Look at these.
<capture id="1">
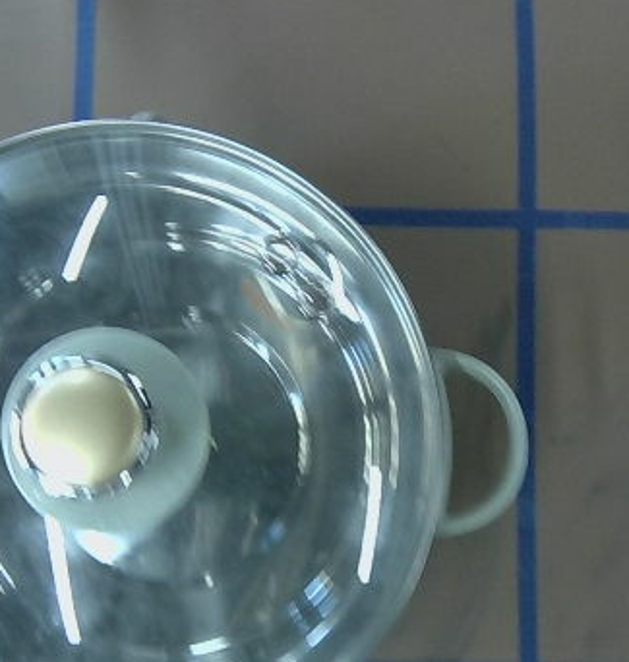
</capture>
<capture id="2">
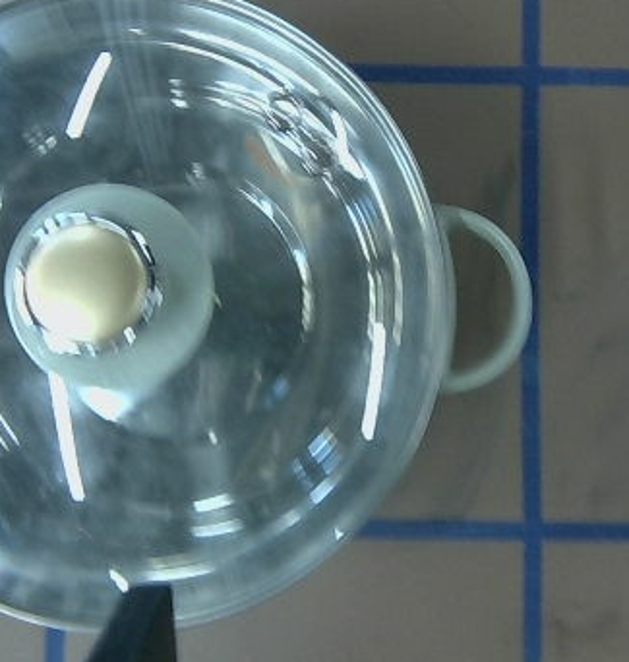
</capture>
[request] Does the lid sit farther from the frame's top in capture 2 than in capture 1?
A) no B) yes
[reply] A) no
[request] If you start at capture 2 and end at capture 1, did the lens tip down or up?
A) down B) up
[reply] B) up
